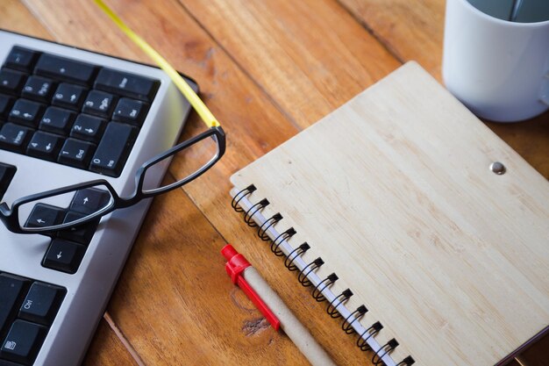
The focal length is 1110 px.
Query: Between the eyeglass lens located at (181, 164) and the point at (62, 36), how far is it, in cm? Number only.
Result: 11.0
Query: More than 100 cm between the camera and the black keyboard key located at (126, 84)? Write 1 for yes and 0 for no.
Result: 0
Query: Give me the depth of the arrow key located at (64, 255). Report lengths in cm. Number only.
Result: 56.1
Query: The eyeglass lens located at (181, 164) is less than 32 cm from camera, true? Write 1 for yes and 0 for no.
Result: 0
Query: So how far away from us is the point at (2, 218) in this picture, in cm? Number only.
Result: 55.8
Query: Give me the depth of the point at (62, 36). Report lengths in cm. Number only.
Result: 64.4
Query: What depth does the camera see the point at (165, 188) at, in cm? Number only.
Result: 58.6
